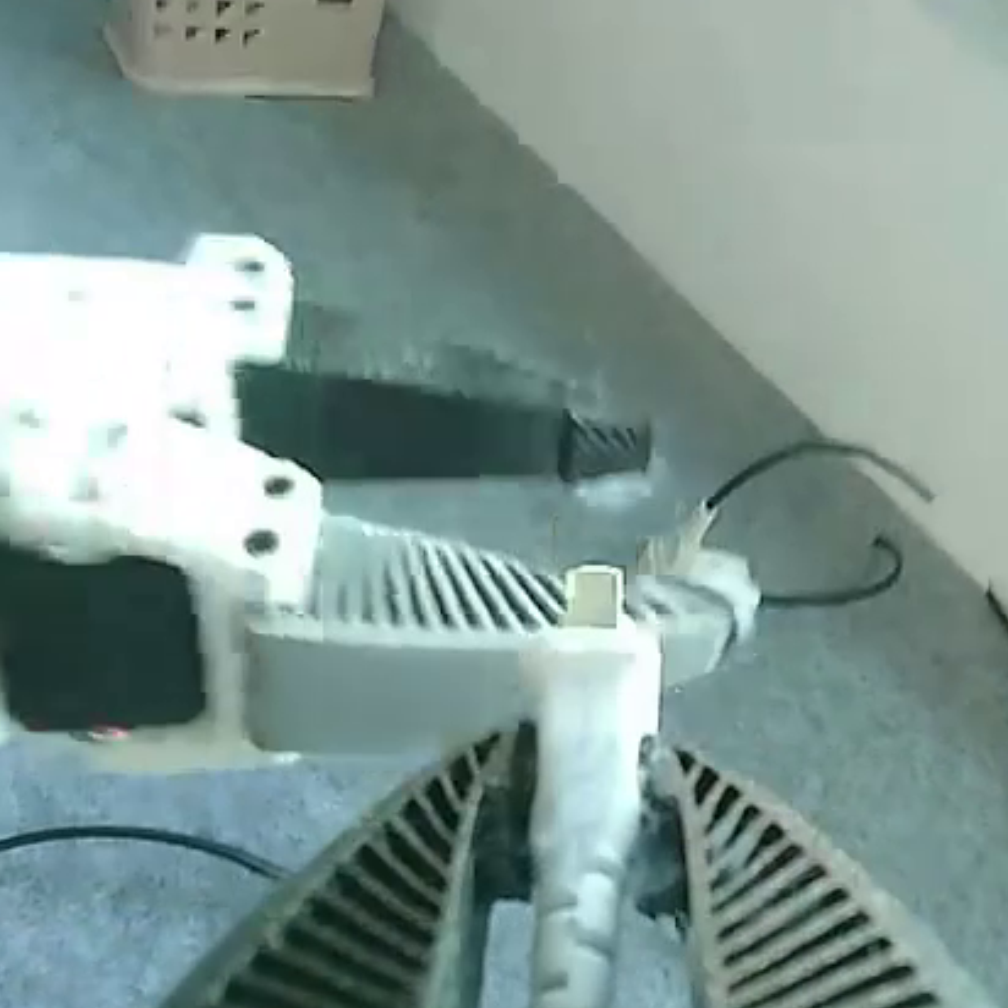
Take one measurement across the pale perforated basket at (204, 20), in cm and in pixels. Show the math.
Physical size ≈ 14.2 cm
Edges: (108, 23), (378, 23)
Size in the image = 378 - 108 = 270 px
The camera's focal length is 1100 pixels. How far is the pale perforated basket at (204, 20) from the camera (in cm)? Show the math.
Distance from the camera = focal length × physical size / size in the image = 1100 × 14.2 / 270 = 57.9 cm
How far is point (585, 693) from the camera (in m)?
0.120
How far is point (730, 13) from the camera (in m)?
0.582
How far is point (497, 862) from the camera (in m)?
0.109
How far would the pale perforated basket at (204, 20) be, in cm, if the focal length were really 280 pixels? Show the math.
Distance from the camera = focal length × physical size / size in the image = 280 × 14.2 / 270 = 14.7 cm
